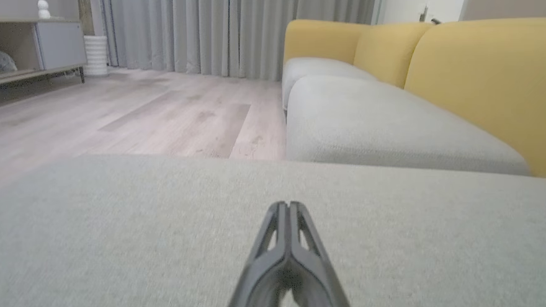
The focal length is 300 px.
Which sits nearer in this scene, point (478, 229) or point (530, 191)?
point (478, 229)

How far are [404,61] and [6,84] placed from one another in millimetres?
2876

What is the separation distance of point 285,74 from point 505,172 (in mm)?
1941

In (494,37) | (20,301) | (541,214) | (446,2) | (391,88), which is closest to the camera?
(20,301)

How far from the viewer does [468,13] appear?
163.1 cm

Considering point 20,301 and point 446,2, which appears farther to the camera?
point 446,2

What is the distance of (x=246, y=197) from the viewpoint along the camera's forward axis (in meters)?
0.332

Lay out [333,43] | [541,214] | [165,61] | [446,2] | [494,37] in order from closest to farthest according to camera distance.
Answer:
[541,214]
[494,37]
[446,2]
[333,43]
[165,61]

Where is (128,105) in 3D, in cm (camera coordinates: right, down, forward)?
(-97.2, -32.3, 212.8)

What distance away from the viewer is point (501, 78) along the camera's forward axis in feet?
2.920

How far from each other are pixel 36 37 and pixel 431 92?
2.456 m

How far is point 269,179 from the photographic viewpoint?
1.245 ft

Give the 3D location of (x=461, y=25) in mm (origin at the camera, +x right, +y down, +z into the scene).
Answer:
(755, -513, 1224)

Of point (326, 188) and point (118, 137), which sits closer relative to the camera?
point (326, 188)

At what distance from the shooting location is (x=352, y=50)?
2.697 meters

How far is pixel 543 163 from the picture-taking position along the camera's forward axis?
2.253 ft

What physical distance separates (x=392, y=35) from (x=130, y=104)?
174.1cm

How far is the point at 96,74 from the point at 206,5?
1347 millimetres

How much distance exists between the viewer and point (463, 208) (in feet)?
1.079

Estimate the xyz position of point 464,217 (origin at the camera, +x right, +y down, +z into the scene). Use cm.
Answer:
(20.6, 6.8, 31.0)

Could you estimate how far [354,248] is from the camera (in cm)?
25.4

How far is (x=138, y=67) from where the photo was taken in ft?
11.999

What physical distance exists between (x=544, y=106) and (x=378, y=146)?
45.2 cm
